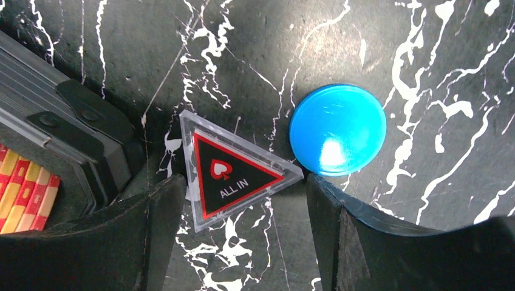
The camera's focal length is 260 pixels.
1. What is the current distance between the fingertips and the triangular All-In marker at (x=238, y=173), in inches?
0.3
